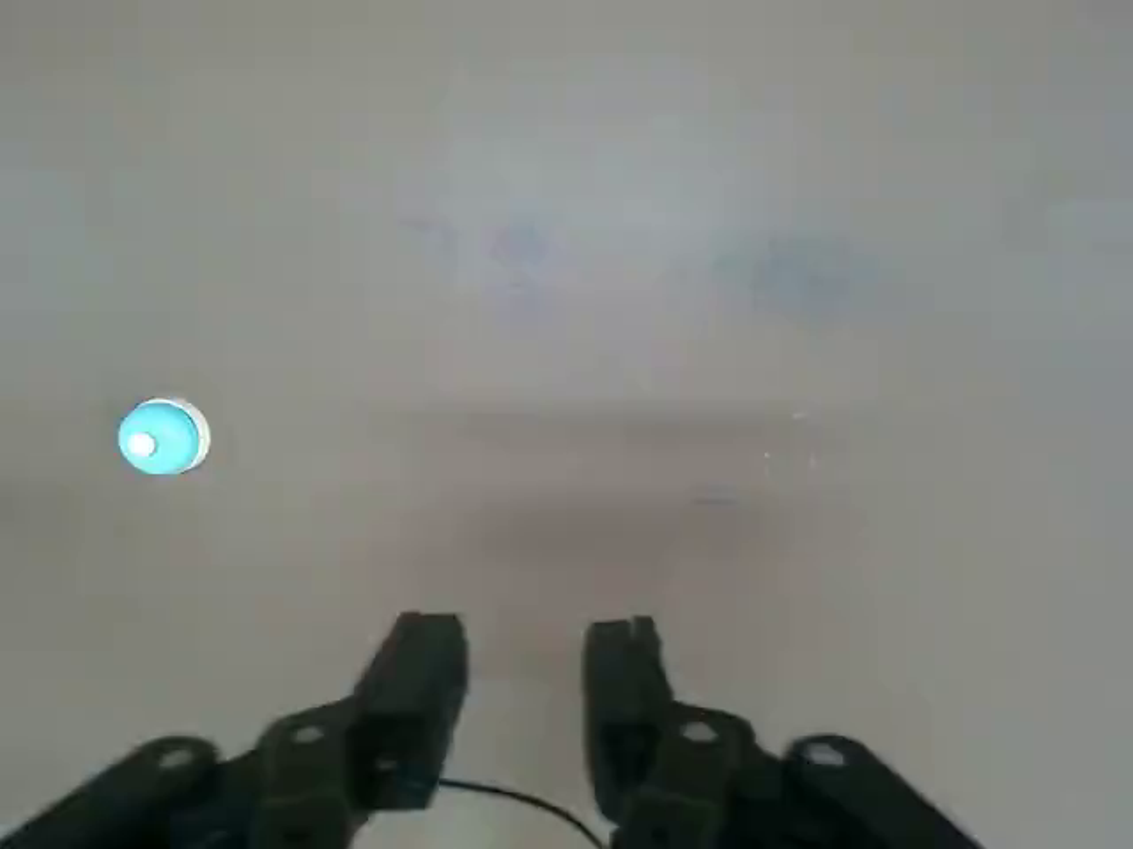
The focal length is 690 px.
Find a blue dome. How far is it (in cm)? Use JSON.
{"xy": [160, 437], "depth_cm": 53.5}
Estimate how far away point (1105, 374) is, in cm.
54.4
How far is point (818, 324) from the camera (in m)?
0.54
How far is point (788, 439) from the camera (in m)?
0.56
